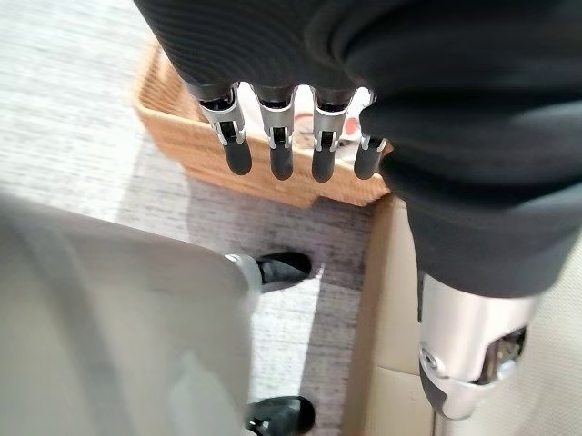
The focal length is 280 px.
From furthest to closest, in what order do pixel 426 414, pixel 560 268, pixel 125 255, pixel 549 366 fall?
1. pixel 426 414
2. pixel 549 366
3. pixel 125 255
4. pixel 560 268

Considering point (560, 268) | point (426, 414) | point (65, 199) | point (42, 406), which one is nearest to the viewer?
point (560, 268)

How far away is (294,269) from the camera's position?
1.819 ft

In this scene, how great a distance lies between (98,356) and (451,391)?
126 millimetres

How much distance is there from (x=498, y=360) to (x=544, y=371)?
11.28 inches

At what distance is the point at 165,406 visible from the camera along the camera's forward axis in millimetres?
138

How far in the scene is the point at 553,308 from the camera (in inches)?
10.77

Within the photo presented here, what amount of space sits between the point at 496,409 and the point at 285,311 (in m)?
0.352

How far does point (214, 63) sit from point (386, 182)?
59 millimetres

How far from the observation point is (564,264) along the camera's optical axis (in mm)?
62

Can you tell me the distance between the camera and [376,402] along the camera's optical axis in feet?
1.151

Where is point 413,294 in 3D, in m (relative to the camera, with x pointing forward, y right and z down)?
(0.371, 0.154, 0.078)

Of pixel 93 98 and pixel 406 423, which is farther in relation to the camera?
pixel 93 98

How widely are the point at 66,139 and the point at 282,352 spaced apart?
0.587 m

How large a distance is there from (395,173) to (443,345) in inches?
1.87

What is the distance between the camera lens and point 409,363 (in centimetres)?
34.9

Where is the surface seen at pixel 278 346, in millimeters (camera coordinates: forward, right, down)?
(544, -32, 213)

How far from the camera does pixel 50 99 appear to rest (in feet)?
1.839

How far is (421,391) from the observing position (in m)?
0.337

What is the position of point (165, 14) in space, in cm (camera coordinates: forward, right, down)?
(6.6, -3.0, -5.1)

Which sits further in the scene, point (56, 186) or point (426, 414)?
point (56, 186)

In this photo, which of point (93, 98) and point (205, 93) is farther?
point (93, 98)

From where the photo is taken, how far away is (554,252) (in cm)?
5.4
